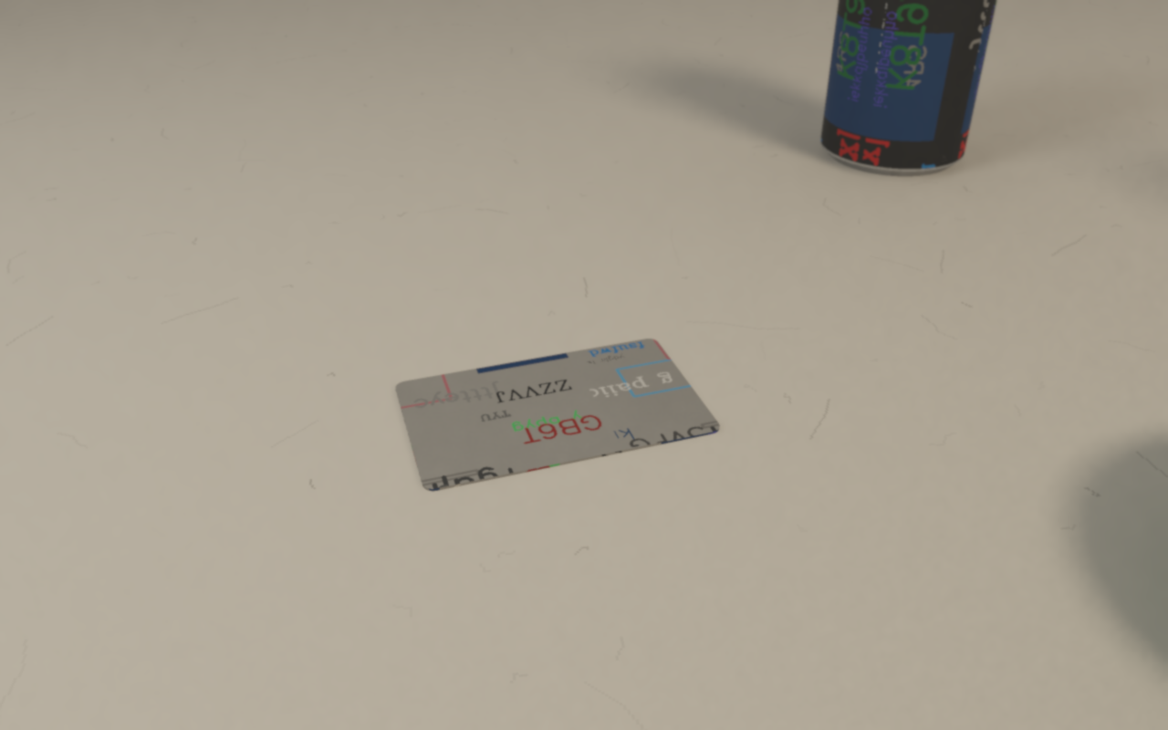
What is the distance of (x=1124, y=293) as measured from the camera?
34.4cm

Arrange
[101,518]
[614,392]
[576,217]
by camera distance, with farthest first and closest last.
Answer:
1. [576,217]
2. [614,392]
3. [101,518]

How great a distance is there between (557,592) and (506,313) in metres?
0.133

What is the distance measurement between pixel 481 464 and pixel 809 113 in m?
0.332

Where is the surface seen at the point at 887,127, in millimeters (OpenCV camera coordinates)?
(133, -104, 425)

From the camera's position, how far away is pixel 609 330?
0.325m

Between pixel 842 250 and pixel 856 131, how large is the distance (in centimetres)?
8.6

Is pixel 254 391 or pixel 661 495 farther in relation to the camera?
pixel 254 391

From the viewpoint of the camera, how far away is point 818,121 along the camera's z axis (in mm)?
502

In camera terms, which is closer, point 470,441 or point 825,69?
point 470,441

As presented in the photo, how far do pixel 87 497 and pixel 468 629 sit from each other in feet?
0.376

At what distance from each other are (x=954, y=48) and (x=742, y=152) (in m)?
0.104

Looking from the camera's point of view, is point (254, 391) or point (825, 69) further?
point (825, 69)

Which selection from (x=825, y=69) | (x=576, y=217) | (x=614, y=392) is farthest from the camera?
(x=825, y=69)

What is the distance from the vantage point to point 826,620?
0.713 feet

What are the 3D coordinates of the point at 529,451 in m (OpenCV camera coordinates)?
(-0.015, 0.024, 0.269)

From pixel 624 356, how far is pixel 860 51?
201 millimetres

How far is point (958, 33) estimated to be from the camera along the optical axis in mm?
402

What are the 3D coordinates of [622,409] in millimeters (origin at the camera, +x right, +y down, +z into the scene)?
(11, 13, 285)

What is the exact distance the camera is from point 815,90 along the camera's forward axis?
0.547 m

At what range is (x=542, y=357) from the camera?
0.310 m

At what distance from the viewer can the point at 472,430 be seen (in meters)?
0.277

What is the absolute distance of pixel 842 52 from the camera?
1.403ft
